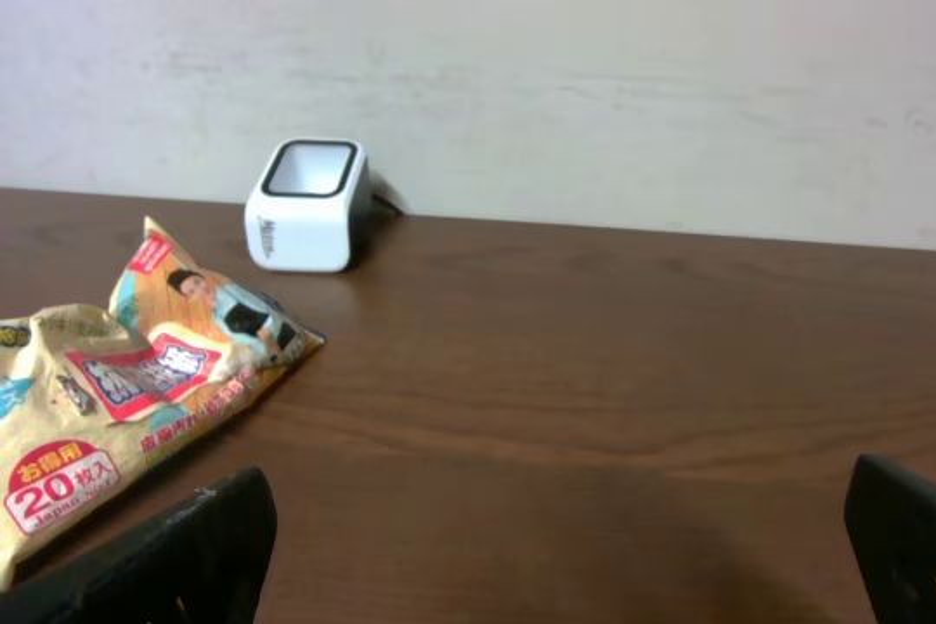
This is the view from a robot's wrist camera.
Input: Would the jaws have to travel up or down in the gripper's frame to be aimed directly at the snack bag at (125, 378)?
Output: down
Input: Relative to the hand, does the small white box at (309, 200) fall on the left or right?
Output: left
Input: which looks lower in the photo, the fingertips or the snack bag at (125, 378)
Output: the fingertips
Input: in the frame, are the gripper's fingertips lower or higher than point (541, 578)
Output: higher
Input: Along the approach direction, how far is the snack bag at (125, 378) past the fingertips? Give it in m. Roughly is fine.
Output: ~0.18m
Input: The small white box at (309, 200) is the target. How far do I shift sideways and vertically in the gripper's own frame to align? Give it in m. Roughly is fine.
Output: left 0.20m, then down 0.04m
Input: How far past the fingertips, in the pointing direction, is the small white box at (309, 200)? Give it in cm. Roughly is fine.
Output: ~39cm
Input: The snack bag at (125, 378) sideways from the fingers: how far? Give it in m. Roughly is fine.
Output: left 0.23m
